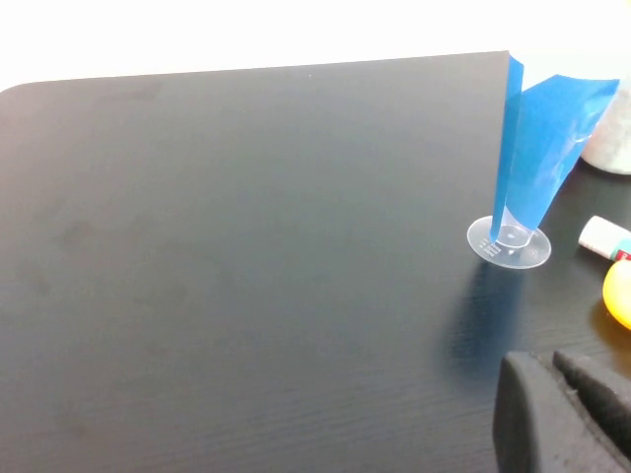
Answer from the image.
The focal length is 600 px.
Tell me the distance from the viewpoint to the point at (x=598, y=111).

Close to 29.9 centimetres.

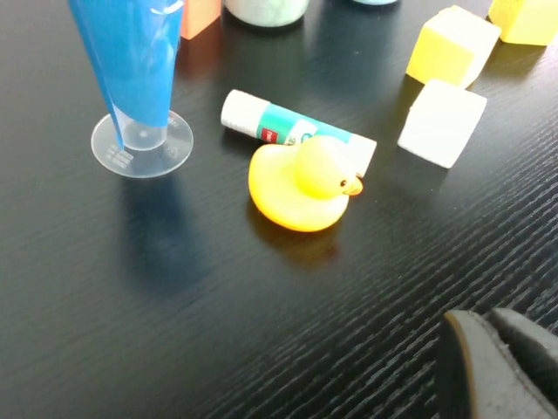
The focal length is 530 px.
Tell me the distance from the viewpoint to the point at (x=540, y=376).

Close to 9.4 centimetres.

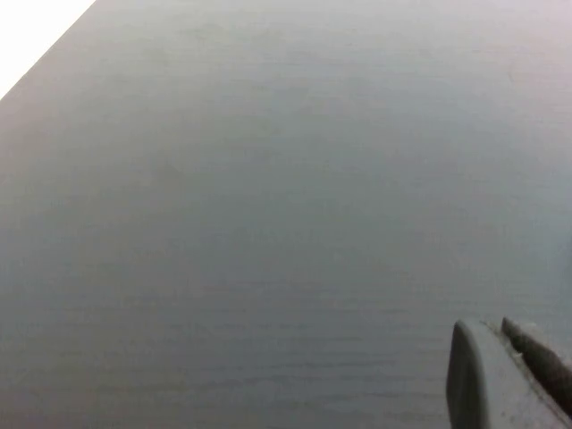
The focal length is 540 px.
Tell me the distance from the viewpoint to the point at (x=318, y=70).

Close to 28.1 centimetres.

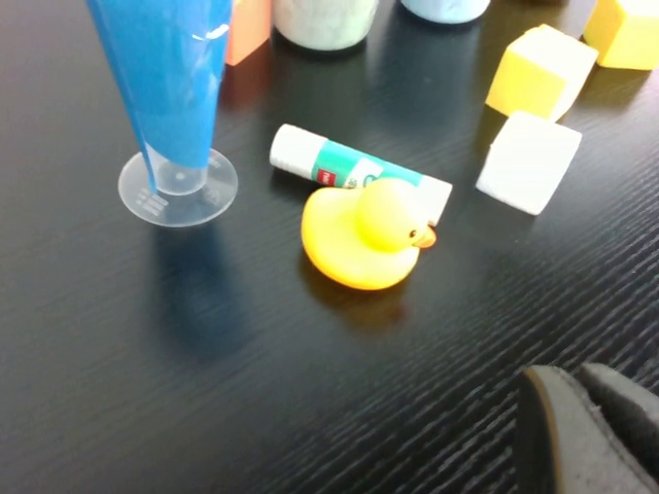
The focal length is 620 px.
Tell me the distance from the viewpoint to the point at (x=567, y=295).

Close to 27.2 centimetres.

